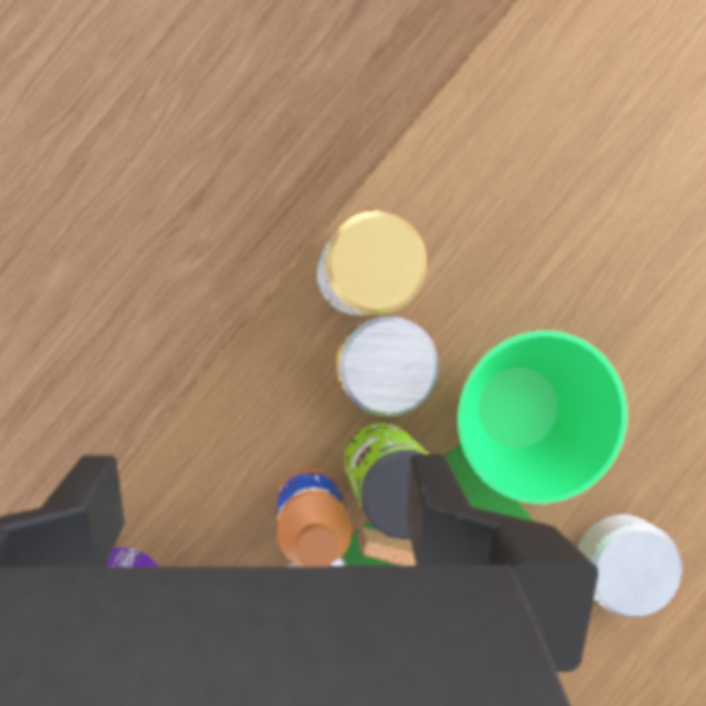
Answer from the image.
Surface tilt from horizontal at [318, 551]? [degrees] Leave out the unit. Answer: 0
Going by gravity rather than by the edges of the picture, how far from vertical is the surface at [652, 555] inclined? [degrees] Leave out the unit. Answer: 90
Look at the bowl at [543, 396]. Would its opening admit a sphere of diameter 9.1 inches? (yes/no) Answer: No.
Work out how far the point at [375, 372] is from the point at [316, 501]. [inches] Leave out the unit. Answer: 4.7
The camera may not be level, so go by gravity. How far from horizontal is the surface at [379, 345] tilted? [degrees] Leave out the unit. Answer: 0
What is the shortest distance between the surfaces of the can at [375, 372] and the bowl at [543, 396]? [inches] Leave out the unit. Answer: 1.1
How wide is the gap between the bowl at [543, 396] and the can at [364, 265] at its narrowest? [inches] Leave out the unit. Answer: 3.2
